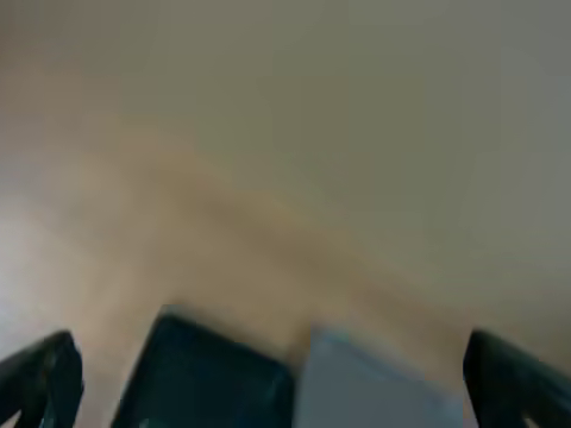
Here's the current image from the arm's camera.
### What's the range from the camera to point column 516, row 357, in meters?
0.077 m

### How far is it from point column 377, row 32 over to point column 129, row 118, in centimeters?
39.9 cm

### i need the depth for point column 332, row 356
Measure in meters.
0.546 m

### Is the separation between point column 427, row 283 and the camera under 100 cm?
yes

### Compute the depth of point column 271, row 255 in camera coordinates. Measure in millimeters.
604 mm

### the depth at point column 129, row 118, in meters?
0.618 m

